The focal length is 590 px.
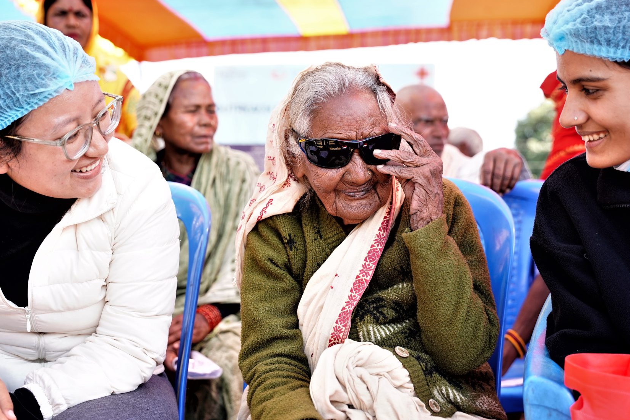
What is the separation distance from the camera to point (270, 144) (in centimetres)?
222

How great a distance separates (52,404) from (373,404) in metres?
1.01

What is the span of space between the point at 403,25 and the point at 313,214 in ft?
18.6

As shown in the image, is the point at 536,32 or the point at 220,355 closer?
the point at 220,355

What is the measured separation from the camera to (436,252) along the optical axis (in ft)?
5.98

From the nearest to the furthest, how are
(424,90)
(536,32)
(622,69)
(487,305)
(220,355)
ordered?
1. (622,69)
2. (487,305)
3. (220,355)
4. (424,90)
5. (536,32)

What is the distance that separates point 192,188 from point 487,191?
1272 mm

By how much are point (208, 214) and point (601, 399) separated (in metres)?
1.65

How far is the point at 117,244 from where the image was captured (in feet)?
6.67

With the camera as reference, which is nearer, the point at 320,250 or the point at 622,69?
the point at 622,69

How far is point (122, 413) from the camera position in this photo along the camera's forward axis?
186 centimetres

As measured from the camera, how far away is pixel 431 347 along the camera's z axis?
1915mm

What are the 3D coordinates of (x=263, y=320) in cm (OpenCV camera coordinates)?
(-17, 37, 197)

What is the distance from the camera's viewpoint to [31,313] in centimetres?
196

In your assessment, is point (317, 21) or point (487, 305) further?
point (317, 21)

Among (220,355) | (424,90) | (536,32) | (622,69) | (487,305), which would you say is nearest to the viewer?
(622,69)

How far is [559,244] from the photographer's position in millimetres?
1868

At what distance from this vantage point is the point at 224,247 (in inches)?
143

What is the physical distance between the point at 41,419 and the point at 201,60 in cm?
640

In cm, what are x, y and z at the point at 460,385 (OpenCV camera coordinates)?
(48, 57, 193)

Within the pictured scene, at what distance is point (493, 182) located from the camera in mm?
3293

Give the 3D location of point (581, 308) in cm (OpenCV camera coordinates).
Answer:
(79, 29, 177)

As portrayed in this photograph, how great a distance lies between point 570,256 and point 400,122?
2.35 feet
